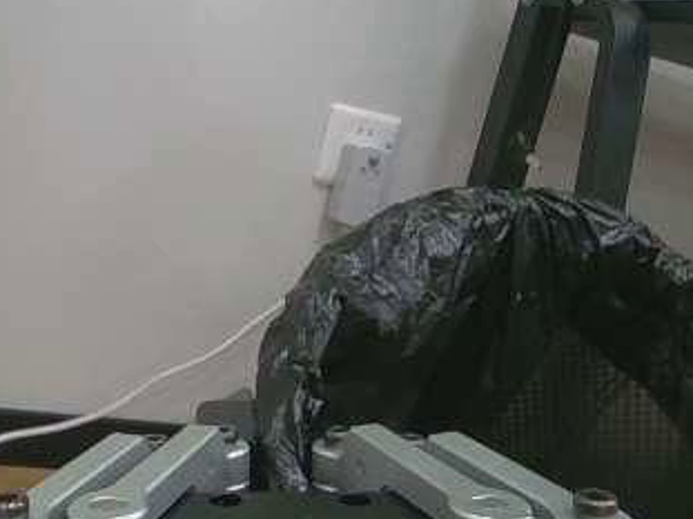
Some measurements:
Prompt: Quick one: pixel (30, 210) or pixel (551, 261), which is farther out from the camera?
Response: Pixel (30, 210)

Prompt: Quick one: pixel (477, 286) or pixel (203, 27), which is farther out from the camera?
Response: Pixel (203, 27)

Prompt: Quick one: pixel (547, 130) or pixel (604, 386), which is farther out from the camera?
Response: Pixel (547, 130)

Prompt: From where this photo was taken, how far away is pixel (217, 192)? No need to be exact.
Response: Approx. 0.89 m

